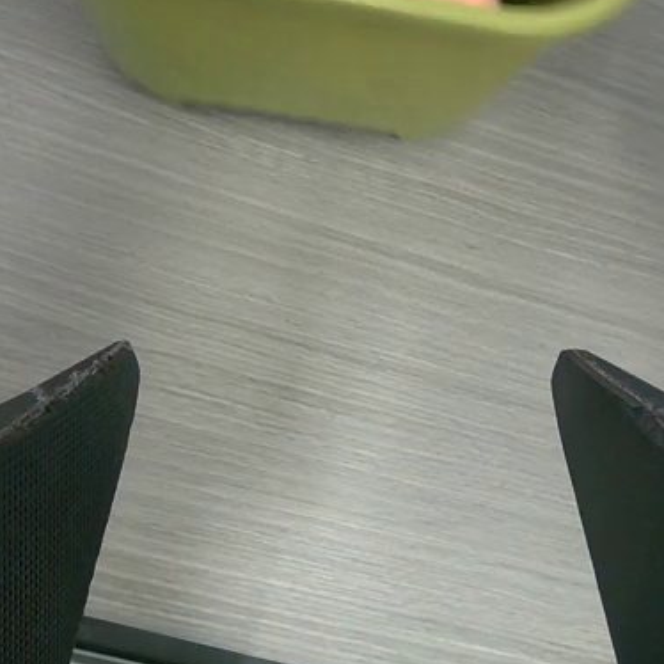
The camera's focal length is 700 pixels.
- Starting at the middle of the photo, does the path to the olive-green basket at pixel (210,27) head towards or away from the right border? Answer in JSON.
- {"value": "away from"}
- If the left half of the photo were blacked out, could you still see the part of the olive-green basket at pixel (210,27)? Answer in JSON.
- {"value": "no"}
